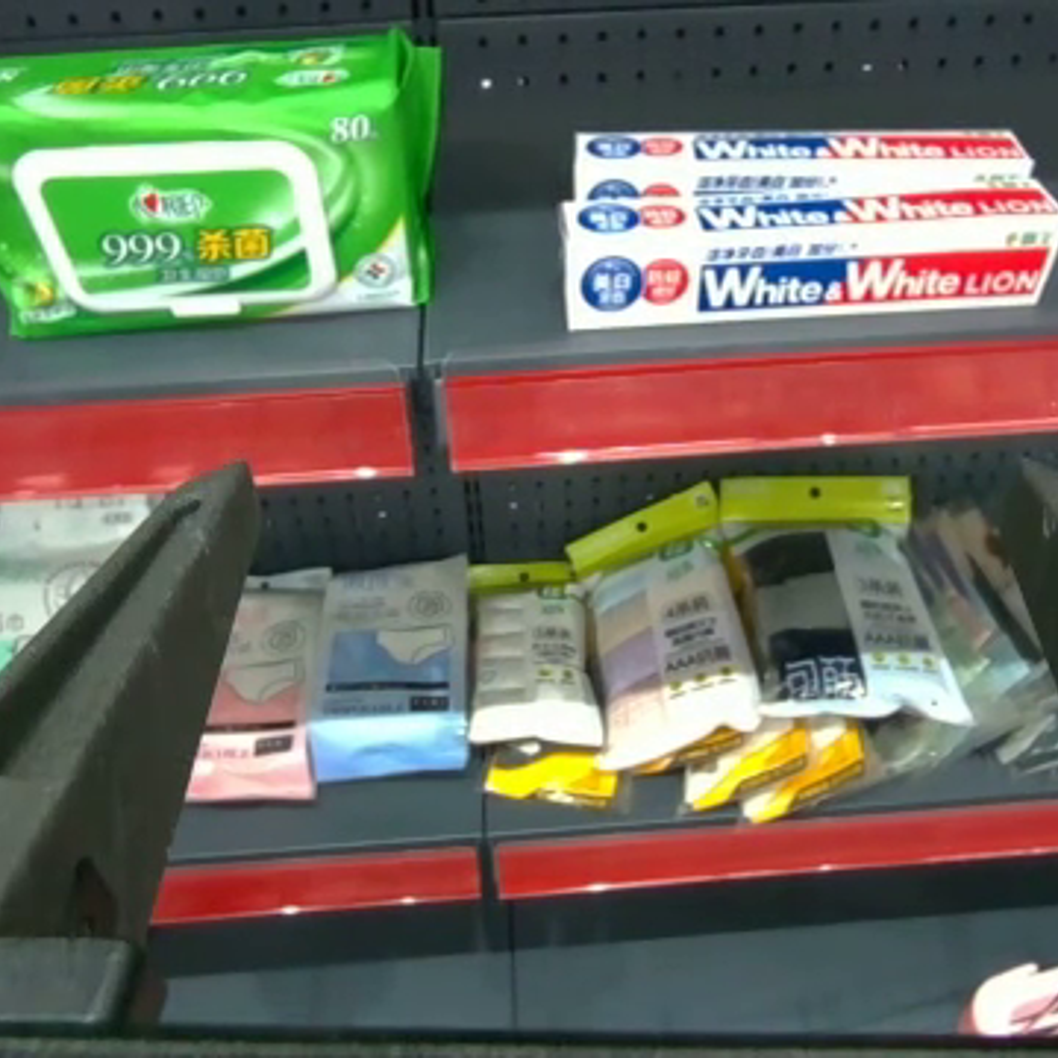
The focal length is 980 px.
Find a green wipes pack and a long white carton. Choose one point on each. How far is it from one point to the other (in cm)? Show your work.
Green wipes pack: at (189, 180), depth ≈ 36.5 cm
Long white carton: at (674, 263), depth ≈ 38.5 cm
Difference across the image ≈ 18.6 cm
Depth difference = 38.5 - 36.5 = 2.0 cm
Distance = sqrt(difference across the image^2 + depth difference^2) = sqrt(18.6^2 + 2.0^2) = 18.7 cm
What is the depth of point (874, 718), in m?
0.650
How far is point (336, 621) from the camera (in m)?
0.762
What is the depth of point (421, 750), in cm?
70.0
